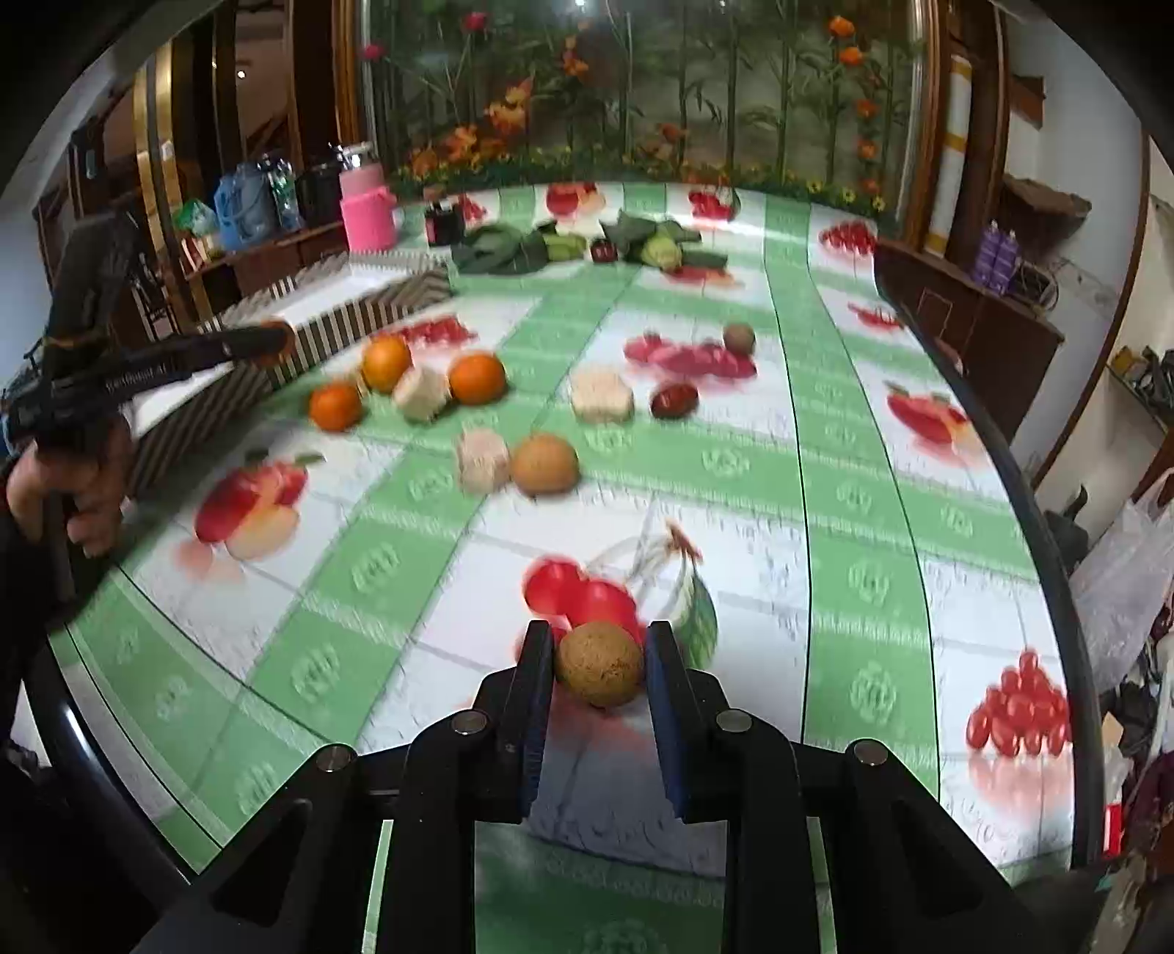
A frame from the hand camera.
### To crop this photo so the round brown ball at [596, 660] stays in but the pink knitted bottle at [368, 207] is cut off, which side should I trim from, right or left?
left

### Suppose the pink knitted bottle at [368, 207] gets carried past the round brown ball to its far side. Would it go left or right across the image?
right

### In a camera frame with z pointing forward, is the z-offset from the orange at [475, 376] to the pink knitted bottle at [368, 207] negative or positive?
positive

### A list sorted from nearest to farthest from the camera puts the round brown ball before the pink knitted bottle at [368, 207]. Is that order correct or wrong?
correct

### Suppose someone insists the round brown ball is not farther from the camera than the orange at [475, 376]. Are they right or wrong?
right

